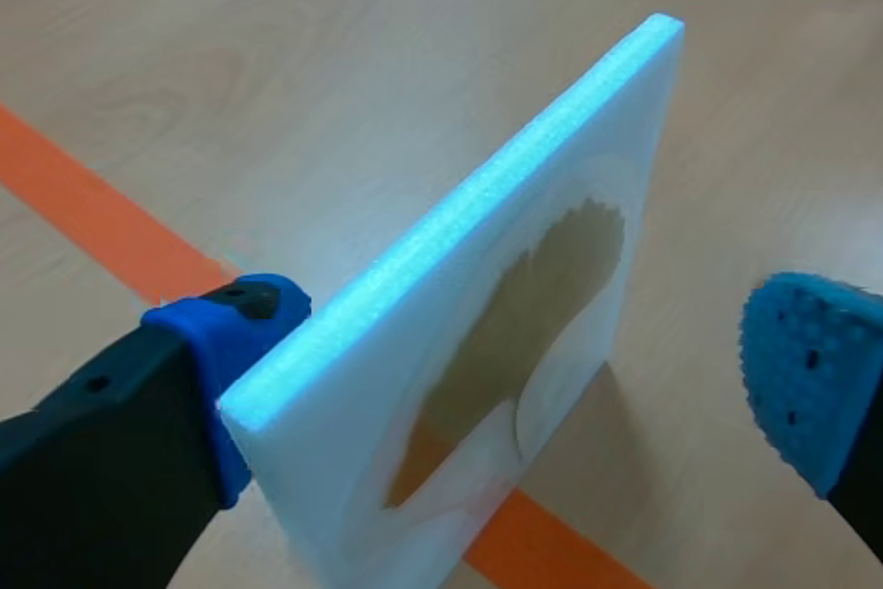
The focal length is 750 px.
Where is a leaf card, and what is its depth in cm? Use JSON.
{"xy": [523, 344], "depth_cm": 12.1}
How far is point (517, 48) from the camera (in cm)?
25.5
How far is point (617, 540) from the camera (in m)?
0.159
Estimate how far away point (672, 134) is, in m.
0.230
